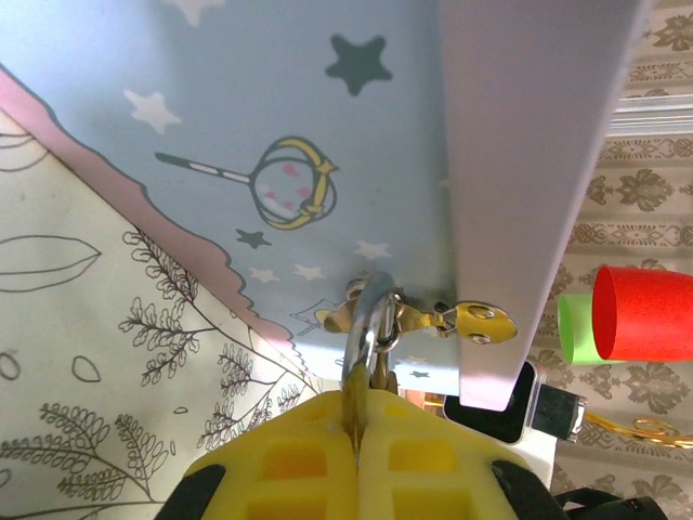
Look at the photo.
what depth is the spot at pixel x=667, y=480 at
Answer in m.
0.517 m
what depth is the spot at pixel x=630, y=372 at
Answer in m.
0.562 m
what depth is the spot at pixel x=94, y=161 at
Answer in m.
0.066 m
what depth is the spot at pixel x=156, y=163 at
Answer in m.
0.066 m
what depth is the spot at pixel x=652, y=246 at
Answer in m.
0.600 m
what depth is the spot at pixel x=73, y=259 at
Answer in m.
0.069 m
